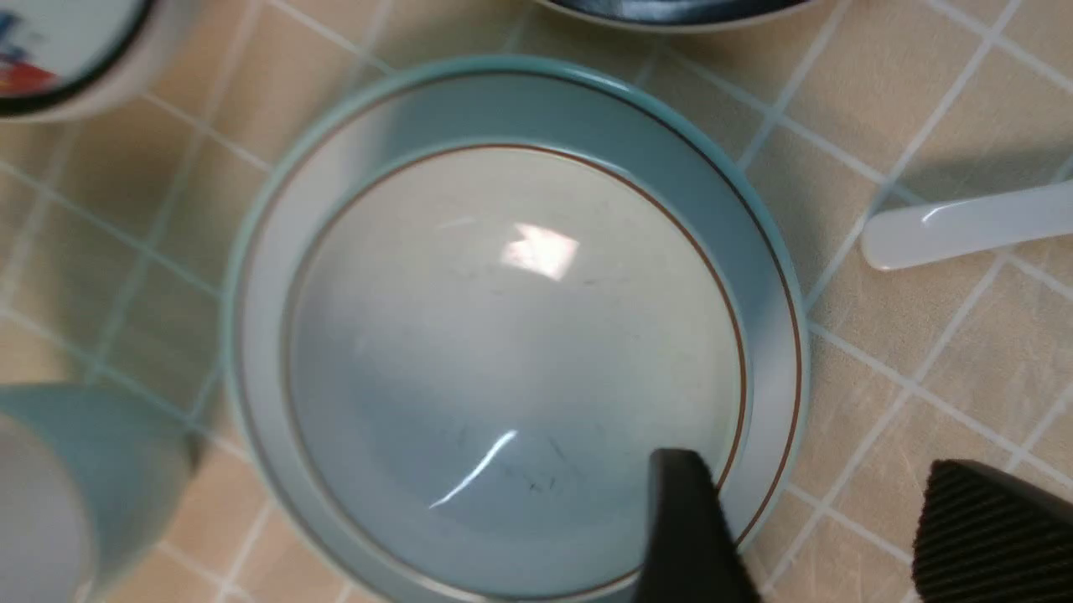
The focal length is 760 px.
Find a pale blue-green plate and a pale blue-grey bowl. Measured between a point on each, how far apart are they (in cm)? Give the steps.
Pale blue-green plate: pixel (759, 251), depth ~ 20.9 cm
Pale blue-grey bowl: pixel (512, 361), depth ~ 23.4 cm
Difference in the image plane ~ 7.6 cm
Depth difference = 23.4 - 20.9 = 2.5 cm
Total distance = sqrt(difference in the image plane**2 + depth difference**2) = sqrt(7.6**2 + 2.5**2) = 8.0 cm
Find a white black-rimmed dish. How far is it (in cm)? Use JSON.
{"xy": [59, 59], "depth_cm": 18.5}
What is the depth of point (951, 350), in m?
0.22
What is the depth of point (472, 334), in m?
0.23
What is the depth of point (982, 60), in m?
0.21
